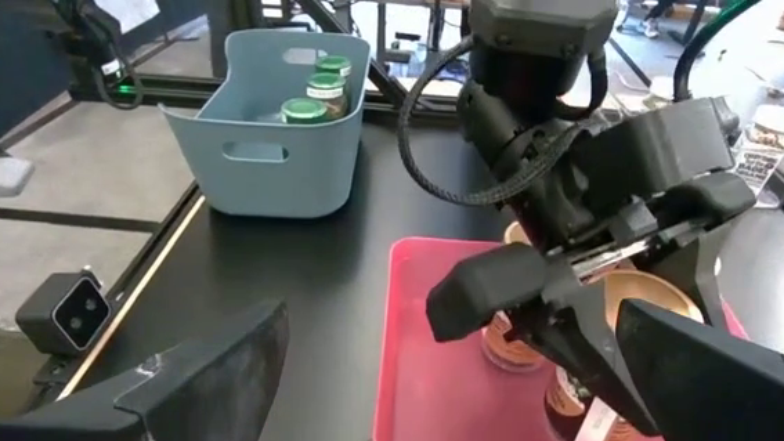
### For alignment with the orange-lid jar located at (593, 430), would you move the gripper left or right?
I'm going with right.

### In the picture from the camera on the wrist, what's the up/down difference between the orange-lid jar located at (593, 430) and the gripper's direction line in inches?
It's 5.3 inches down.

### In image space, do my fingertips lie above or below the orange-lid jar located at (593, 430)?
The fingertips appear above the orange-lid jar located at (593, 430) in the picture.

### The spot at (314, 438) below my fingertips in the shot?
Yes.

